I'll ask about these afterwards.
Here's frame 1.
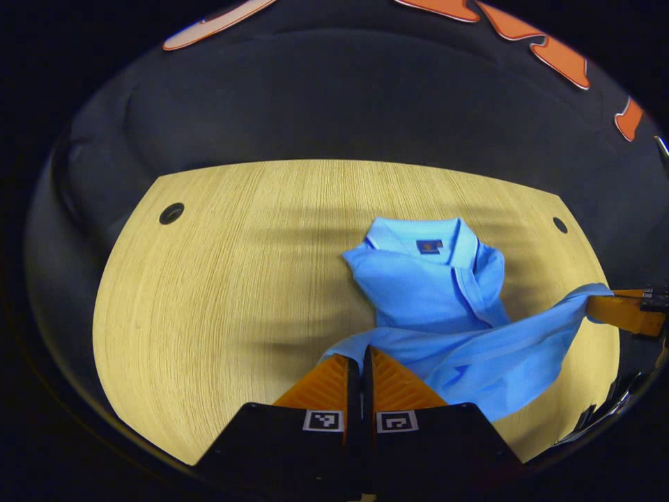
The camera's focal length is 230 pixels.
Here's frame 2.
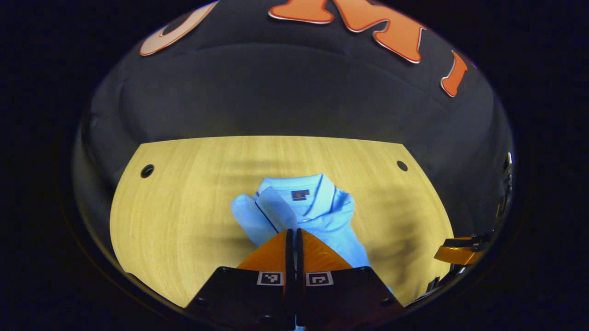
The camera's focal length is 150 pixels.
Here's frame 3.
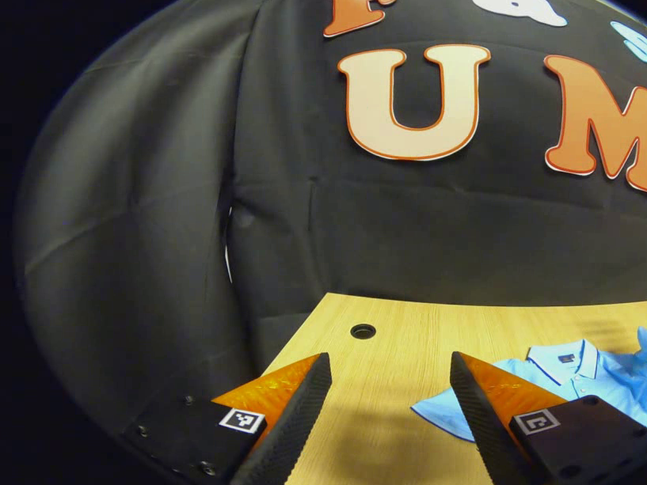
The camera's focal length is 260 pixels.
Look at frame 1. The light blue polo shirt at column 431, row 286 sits 274 millimeters from the camera.
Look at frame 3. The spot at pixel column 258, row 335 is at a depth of 612 millimeters.
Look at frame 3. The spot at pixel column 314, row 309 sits 617 millimeters from the camera.
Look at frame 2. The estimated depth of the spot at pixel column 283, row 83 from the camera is 279 millimeters.
